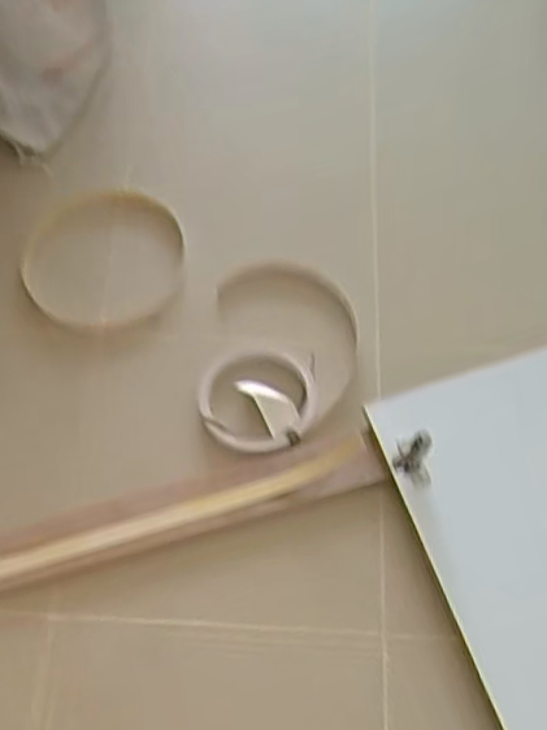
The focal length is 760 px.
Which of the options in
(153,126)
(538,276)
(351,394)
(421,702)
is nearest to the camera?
(421,702)

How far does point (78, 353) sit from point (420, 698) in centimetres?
69.9

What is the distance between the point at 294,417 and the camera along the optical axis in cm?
104.1

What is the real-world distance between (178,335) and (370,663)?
549mm

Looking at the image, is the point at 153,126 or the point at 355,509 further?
the point at 153,126

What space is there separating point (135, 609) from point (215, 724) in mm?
169

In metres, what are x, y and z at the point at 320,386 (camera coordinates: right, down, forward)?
(0.067, 0.031, 1.099)

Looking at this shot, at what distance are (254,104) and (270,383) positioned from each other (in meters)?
0.817

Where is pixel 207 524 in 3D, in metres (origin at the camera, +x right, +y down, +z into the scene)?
(-0.085, 0.205, 0.975)

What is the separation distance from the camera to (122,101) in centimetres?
147.9

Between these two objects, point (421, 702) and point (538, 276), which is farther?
point (538, 276)

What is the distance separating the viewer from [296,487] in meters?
0.991

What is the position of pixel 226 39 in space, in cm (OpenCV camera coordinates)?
(-9.6, -66.0, 158.9)

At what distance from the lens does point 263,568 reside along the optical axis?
0.962 metres

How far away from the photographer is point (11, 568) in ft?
3.123

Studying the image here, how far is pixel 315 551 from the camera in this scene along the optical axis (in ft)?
3.194

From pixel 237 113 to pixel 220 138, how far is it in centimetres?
6.2

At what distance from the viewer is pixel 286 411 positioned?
1046 mm

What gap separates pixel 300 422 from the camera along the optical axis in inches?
41.06

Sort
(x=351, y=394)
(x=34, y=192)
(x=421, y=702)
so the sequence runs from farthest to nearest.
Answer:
(x=34, y=192) > (x=351, y=394) > (x=421, y=702)

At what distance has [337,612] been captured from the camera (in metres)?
0.943

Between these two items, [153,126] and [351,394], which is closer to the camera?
[351,394]

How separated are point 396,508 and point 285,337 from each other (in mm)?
304
